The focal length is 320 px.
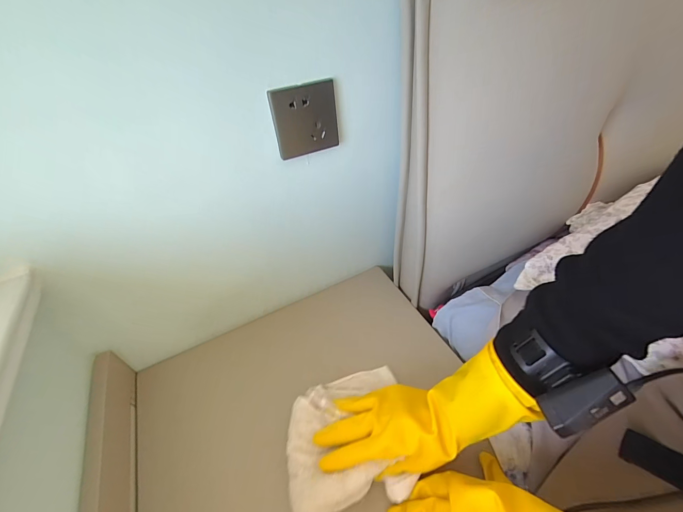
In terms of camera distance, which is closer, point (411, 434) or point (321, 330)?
point (411, 434)

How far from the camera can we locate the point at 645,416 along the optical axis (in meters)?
0.35

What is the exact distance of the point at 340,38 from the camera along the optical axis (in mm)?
363

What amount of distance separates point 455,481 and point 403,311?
1.092 ft

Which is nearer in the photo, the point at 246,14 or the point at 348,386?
the point at 246,14

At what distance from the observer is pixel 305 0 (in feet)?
0.99

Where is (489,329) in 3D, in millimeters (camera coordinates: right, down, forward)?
(226, 111, 484)

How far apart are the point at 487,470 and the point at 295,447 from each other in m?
0.24

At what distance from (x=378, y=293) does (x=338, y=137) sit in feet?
1.08

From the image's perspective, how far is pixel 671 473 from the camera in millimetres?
293

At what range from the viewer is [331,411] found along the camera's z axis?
0.41 m

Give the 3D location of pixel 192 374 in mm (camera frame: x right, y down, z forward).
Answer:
(-266, 213, 568)

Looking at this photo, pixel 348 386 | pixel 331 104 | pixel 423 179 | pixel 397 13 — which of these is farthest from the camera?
pixel 423 179

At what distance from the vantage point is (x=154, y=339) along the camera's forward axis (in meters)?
0.53

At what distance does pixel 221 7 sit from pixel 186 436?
0.61 meters

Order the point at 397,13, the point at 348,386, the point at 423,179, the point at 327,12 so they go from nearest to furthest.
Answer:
the point at 327,12, the point at 397,13, the point at 348,386, the point at 423,179

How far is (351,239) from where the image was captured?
24.52 inches

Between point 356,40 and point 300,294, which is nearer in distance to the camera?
point 356,40

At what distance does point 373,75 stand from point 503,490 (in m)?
0.50

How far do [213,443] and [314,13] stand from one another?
2.098ft

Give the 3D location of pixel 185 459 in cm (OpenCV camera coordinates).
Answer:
(-25.1, 32.7, 51.2)

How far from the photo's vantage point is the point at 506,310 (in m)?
0.49

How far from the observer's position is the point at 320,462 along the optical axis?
376mm
